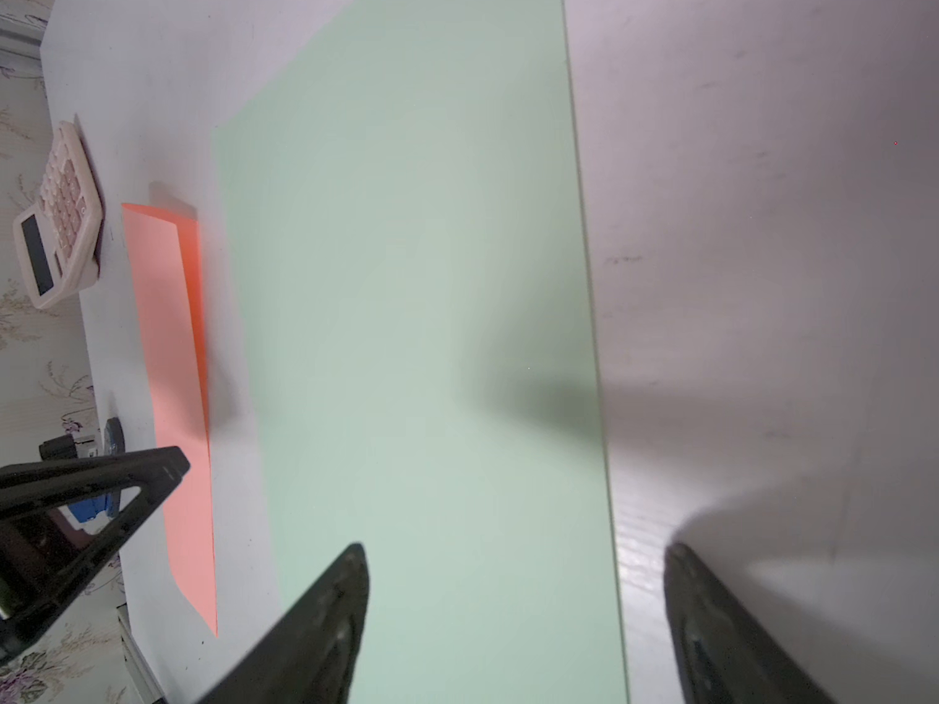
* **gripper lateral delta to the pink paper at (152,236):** left: 25 cm
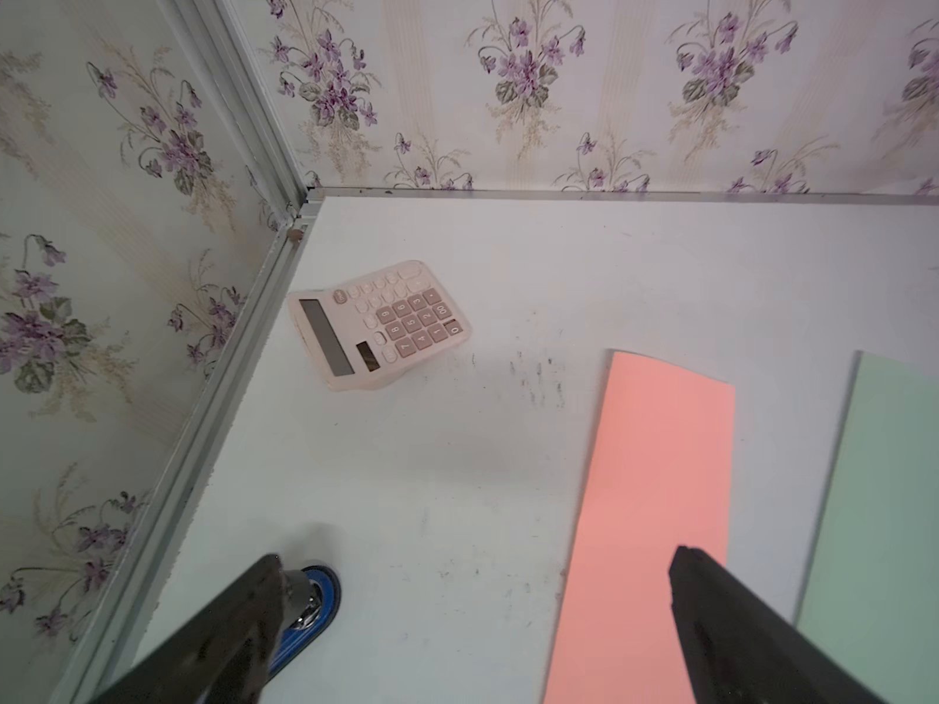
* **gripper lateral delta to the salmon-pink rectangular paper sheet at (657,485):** right: 14 cm
